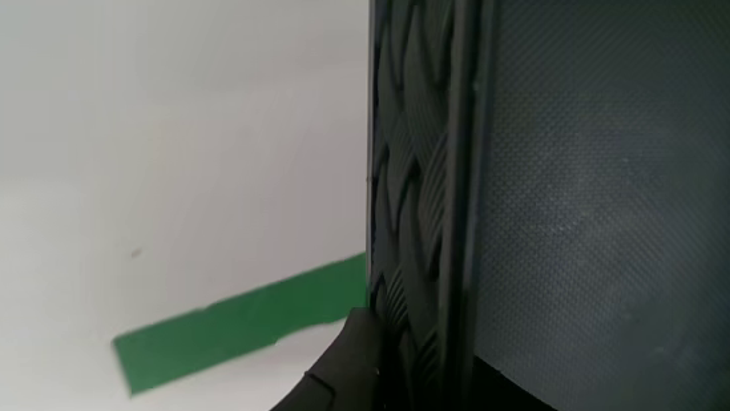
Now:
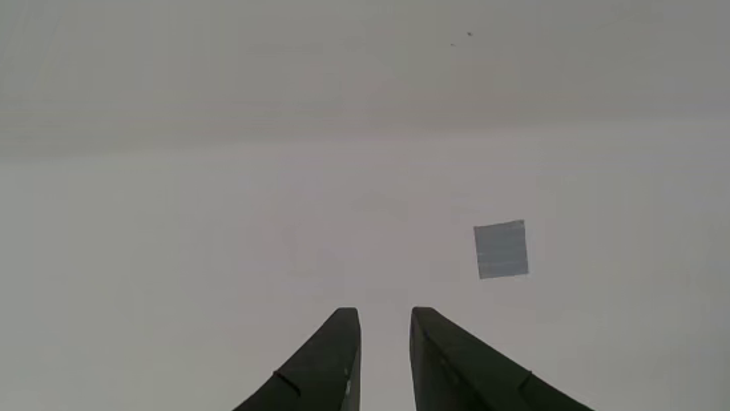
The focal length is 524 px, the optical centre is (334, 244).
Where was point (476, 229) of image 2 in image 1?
out of view
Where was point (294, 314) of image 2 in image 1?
out of view
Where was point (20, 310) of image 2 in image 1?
out of view
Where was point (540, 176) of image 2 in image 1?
out of view
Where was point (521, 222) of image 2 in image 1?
out of view
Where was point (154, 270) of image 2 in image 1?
out of view
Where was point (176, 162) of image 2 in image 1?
out of view
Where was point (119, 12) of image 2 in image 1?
out of view
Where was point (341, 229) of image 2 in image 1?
out of view
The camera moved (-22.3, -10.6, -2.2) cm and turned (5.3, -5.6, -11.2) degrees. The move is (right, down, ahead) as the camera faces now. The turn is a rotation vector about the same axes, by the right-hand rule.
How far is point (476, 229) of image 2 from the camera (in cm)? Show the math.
Match in image 1: out of view, so can't triangulate
Depth ≈ 21.8 cm
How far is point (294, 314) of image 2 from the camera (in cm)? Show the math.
Match in image 1: out of view, so can't triangulate
Depth ≈ 20.9 cm
